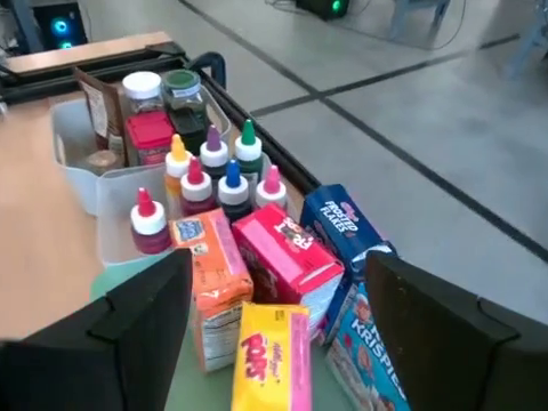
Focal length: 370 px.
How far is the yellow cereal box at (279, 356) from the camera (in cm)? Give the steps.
Real size ≈ 4.0 cm
Opposite edges: (236, 356), (309, 356)
Size in the image = 309 − 236 = 73 px
Distance = focal length × real size ÷ size in the image = 370 × 4.0 ÷ 73 = 20.3 cm
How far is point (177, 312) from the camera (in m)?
0.09
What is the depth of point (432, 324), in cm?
7.4
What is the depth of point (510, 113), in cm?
225.8
